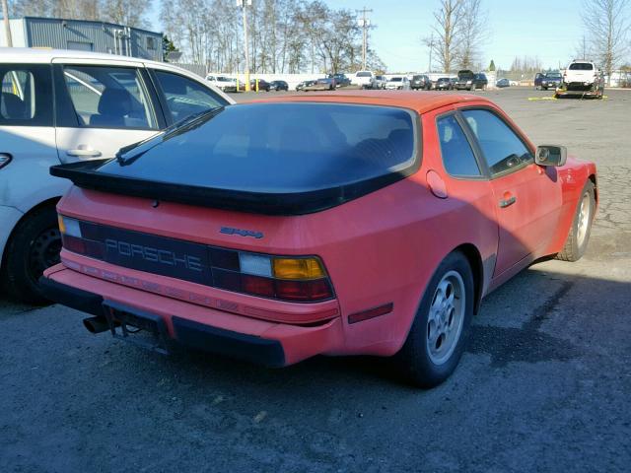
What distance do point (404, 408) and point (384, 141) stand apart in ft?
4.31

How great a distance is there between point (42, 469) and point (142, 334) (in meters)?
1.31

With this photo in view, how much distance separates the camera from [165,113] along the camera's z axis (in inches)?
206

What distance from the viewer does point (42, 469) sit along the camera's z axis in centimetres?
258

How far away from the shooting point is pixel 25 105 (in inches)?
177

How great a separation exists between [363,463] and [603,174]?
8496 mm

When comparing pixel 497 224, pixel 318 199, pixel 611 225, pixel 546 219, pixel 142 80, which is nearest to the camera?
pixel 318 199

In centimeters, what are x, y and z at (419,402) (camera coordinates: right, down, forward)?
(51, 81, 305)

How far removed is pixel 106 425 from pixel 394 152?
74.0 inches

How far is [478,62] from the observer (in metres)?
72.8

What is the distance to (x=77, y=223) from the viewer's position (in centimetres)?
321

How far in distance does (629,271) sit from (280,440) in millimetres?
3601

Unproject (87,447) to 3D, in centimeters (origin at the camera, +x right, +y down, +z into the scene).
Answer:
(-99, 92, 272)

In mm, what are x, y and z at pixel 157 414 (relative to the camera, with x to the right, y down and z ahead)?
(-753, 847, 2980)

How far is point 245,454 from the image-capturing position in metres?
2.65

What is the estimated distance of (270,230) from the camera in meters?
2.50

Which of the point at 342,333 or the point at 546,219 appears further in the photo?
the point at 546,219

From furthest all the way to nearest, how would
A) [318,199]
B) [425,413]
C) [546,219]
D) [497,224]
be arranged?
[546,219]
[497,224]
[425,413]
[318,199]

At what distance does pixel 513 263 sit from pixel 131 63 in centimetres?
341

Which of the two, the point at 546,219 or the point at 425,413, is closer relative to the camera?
the point at 425,413

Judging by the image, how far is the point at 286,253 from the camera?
2.46m

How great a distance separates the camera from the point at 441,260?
3021 millimetres
